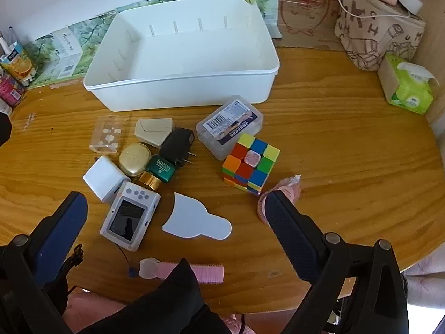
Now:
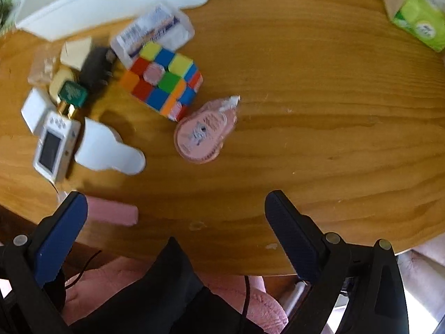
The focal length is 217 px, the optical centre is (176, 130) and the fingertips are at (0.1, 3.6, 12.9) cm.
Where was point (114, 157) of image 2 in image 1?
[206, 225]
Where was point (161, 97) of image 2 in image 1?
[261, 177]
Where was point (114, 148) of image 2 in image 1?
[206, 218]
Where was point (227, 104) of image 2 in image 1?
[293, 180]
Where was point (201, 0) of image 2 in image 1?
[264, 98]
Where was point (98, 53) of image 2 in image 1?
[182, 134]
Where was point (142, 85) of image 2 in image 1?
[244, 167]
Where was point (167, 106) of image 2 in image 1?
[264, 182]
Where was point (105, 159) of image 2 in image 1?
[196, 228]
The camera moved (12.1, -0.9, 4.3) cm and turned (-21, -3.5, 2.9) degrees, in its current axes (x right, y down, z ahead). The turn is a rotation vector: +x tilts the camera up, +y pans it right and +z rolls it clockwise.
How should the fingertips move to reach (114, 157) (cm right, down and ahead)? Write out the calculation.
In image 1: (206, 225)
Lens distortion: small
Without the rotation = (206, 225) rotated by (21, 3.5, -2.9) degrees = (219, 139)
Shift in x = 219 - 114 = 105 px
Pixels from centre = 219 - 176 = 43 px
Depth = (focal length * move right - pixels from centre * move ahead) / shift = (217 * 12.1 - 43 * 4.3) / 105 = (2625.7 - 184.9) / 105 = 2440.8 / 105 = 23.2 cm
Right of the camera ~ -6.9 cm
Down from the camera ~ 3.0 cm
From the fingertips = (right, down, depth) - fingertips = (-6.9, 3.0, 23.2) - (0.1, 3.6, 12.9) = (-7.0, -0.6, 10.3) cm
Between the fingers? no
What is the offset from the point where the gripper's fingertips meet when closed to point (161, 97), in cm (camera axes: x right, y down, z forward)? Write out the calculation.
In image 1: (261, 177)
Lens distortion: too large to triangulate
Depth ~ 17.9 cm
Right of the camera = (x - centre x) * depth / focal length = (161 - 176) * 17.9 / 217 = -1.2 cm
Down from the camera = (y - centre y) * depth / focal length = (97 - 130) * 17.9 / 217 = -2.7 cm
From the fingertips = (right, down, depth) - fingertips = (-1.2, -2.7, 17.9) - (0.1, 3.6, 12.9) = (-1.3, -6.3, 5.0) cm
Between the fingers? no
